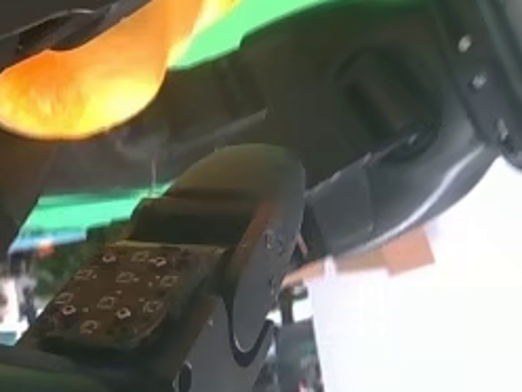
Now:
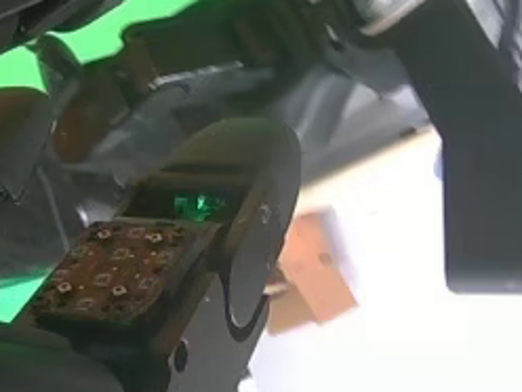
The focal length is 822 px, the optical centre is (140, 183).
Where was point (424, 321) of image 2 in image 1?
[500, 290]
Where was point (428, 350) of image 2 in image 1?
[497, 320]
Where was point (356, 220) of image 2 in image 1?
hidden
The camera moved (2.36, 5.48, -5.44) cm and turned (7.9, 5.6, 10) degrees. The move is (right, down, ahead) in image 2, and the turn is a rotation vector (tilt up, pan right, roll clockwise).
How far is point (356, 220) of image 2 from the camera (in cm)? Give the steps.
In image 1: hidden, so can't triangulate
Depth by eye ≈ 250.7 cm
